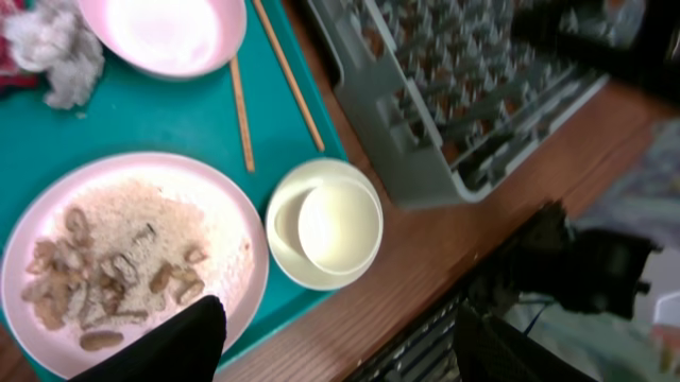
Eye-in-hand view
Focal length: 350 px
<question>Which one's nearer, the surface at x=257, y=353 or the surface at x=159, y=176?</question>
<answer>The surface at x=159, y=176 is closer.</answer>
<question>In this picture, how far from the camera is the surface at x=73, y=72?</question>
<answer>Depth: 9.4 inches.</answer>
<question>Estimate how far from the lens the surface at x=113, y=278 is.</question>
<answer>I'd estimate 10.4 inches.</answer>
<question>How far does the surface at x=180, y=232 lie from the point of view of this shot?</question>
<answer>11.6 inches, roughly.</answer>
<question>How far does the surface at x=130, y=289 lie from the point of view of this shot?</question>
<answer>Around 10.6 inches.</answer>
